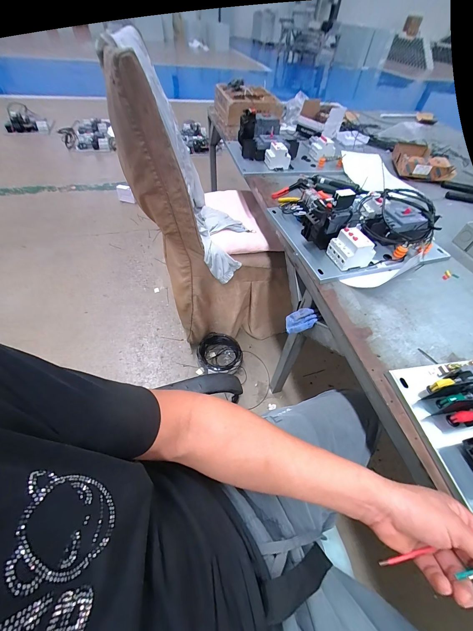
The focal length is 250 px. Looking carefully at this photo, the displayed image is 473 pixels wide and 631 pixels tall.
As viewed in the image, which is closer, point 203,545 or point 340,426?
point 203,545

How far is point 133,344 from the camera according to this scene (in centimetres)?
115.7

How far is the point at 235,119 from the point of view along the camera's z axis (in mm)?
1364

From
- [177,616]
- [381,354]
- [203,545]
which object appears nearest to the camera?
[177,616]

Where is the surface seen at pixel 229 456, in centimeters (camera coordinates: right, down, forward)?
(-0.8, 16.8, 30.2)

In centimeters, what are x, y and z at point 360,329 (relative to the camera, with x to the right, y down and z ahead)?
(25.0, 2.7, 51.3)

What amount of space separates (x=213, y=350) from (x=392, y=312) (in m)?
0.76

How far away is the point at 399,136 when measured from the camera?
120.3 cm

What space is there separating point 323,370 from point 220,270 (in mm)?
661

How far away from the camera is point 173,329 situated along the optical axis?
122.5 cm

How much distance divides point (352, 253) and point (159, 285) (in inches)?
41.71

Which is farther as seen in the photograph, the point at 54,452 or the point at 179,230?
the point at 179,230

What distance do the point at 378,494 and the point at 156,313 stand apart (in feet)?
3.80

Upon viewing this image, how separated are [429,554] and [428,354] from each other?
315mm

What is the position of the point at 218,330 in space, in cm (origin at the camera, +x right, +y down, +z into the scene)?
(-8.3, 6.8, 115.9)

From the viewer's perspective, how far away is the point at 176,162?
62.1 centimetres

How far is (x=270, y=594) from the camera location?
0.27 meters

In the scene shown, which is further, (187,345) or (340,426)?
(187,345)

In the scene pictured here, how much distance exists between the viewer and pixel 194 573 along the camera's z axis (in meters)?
0.22

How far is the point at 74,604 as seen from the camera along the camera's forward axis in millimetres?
156

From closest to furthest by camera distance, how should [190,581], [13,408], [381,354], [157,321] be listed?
1. [13,408]
2. [190,581]
3. [381,354]
4. [157,321]

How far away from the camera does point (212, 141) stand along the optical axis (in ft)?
5.18

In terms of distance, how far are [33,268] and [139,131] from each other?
130.8cm
